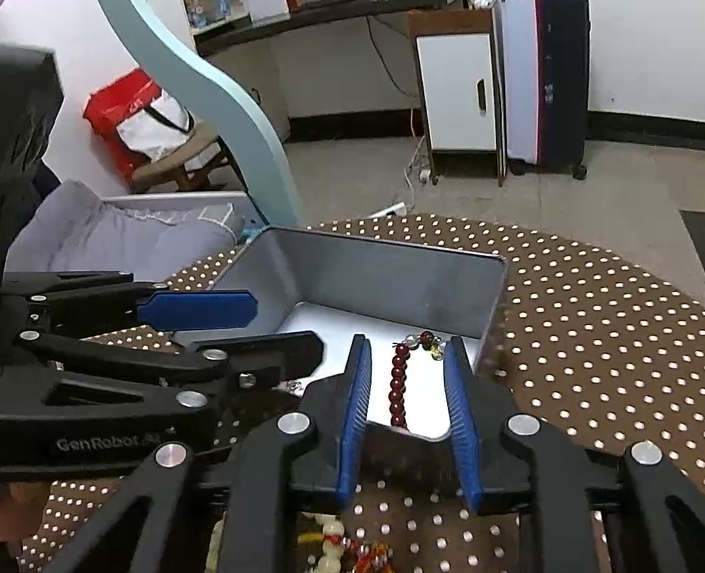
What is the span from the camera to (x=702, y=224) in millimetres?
1087

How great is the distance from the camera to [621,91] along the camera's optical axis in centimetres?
151.1

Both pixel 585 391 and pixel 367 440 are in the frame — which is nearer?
pixel 367 440

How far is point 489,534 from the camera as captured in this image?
14.8cm

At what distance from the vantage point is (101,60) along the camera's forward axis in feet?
4.364

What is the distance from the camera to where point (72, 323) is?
0.444ft

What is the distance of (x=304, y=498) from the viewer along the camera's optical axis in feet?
0.221

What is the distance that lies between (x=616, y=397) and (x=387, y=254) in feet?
0.466

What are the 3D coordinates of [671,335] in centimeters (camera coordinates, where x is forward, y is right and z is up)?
(18.2, 18.2, -3.3)

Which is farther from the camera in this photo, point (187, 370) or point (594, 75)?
point (594, 75)

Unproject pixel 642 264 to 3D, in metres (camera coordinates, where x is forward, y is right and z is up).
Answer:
(1.054, 0.910, 0.051)

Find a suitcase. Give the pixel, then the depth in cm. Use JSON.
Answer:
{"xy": [544, 75], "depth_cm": 120.2}

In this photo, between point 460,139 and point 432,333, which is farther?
point 460,139

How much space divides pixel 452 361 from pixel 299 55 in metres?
2.333

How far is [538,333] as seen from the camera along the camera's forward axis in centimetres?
21.5

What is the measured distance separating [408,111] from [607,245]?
1.299 metres

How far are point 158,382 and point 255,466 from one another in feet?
0.164

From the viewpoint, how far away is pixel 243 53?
6.190ft
